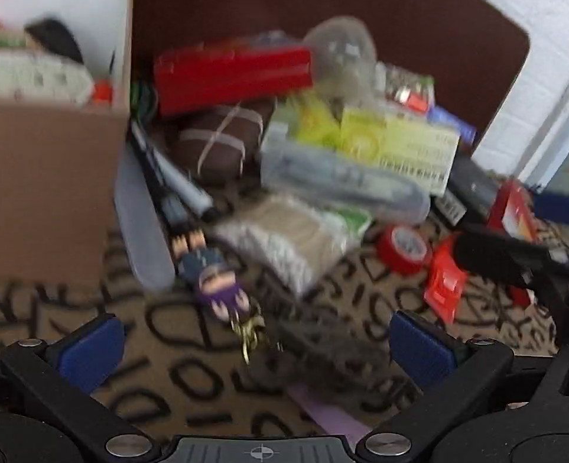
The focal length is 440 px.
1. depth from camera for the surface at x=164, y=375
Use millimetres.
223 mm from the camera.
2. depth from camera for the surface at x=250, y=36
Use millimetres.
436 mm from the camera.
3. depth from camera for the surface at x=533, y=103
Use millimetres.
685 mm from the camera.
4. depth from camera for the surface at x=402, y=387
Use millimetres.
281 mm from the camera.
